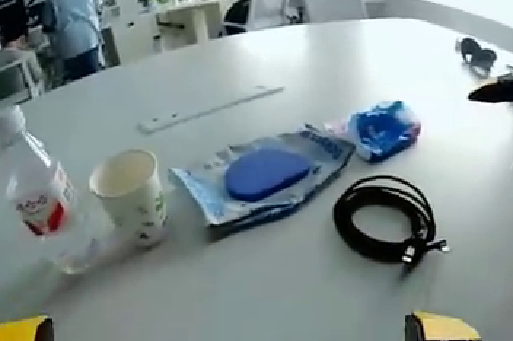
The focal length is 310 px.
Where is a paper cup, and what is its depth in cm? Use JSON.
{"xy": [133, 171], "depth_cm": 30.3}
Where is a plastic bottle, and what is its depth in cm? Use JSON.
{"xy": [41, 196], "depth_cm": 22.9}
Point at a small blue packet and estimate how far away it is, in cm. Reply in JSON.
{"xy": [385, 130], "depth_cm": 41.0}
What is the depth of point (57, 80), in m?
2.455
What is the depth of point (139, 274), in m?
0.284
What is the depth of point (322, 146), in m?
0.386
